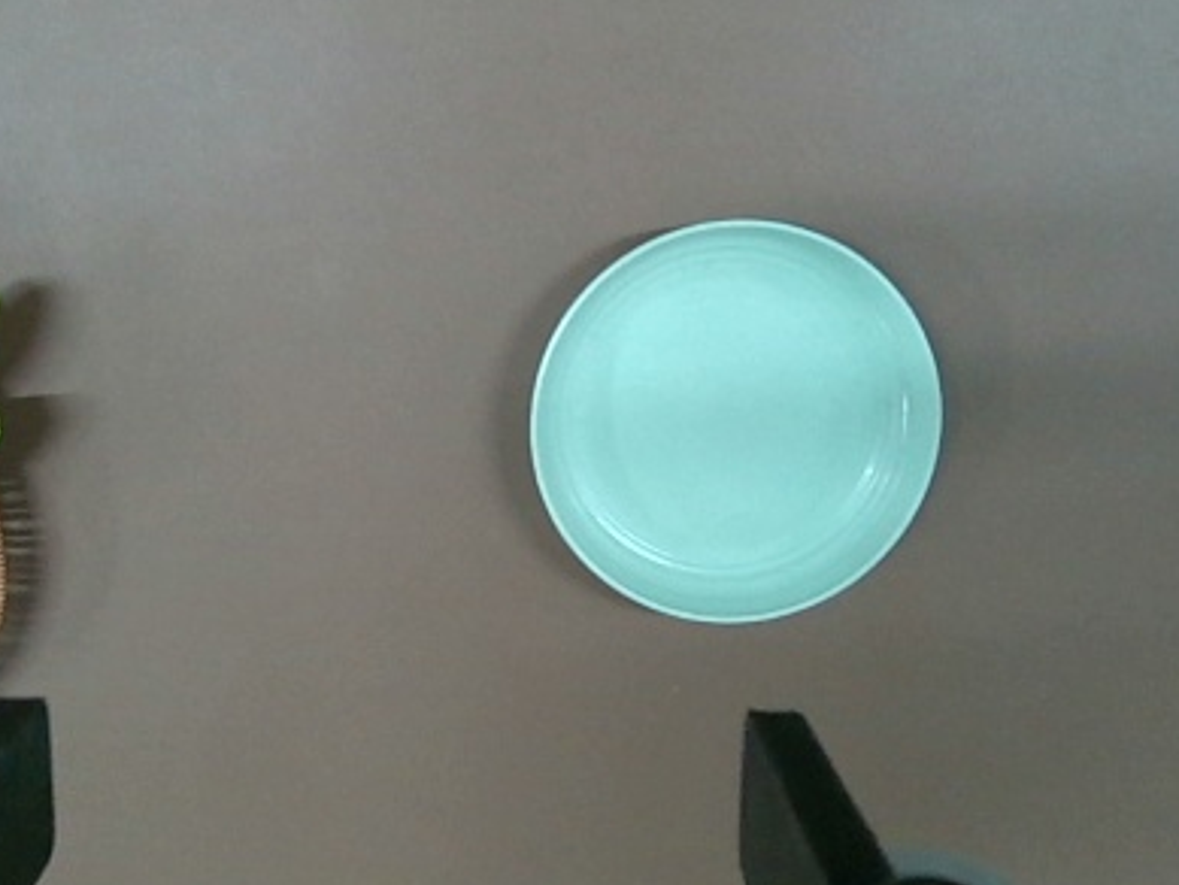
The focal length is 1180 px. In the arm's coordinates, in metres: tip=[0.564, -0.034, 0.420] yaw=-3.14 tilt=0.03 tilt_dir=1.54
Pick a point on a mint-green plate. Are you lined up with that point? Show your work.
Mint-green plate: at (738, 401)
Spot straight below the gripper: (454, 360)
Gap right in the image ≈ 0.140 m
Gap up in the image ≈ -0.022 m
Image right, in the arm's axes = (cos(yaw), sin(yaw)) = (cos(-3.14), sin(-3.14)) = (-1.000, -0.002)
Image up, in the arm's axes = (-sin(yaw), cos(yaw)) = (0.002, -1.000)
Move = gap right · image right + gap up · image up = 0.140 · (-1.000, -0.002) + (-0.022) · (0.002, -1.000) = (-0.140, 0.022) m
New position = tip + move = (0.564, -0.034) + (-0.140, 0.022) = (0.424, -0.012) m
Length of the move = √((-0.140)² + 0.022²) = 0.142 m
Lined up (within 0.02 m)? 0.142 ≥ 0.02, so no
